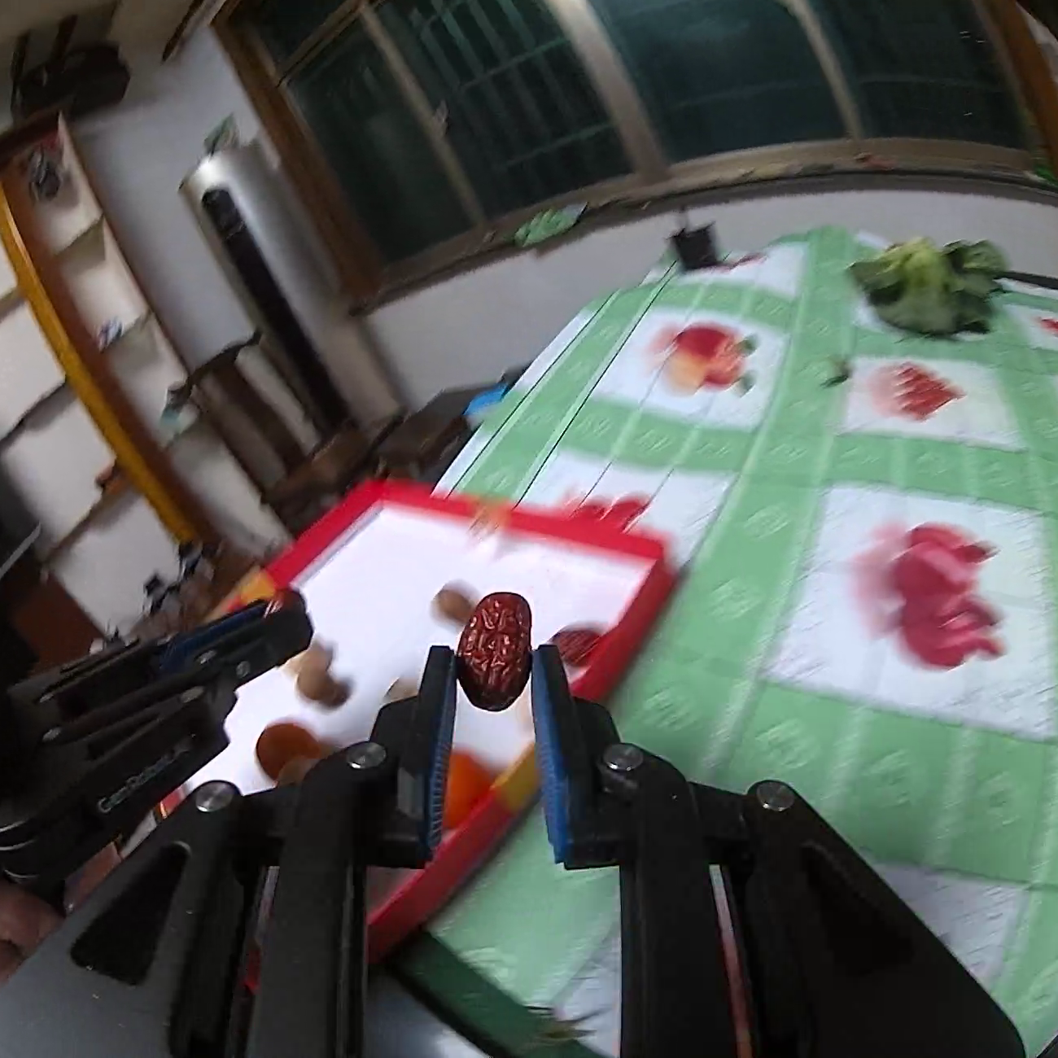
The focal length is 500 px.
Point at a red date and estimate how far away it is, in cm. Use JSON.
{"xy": [492, 652], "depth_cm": 12.2}
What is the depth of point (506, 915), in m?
0.143
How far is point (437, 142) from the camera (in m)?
1.293
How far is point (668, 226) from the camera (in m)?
1.106
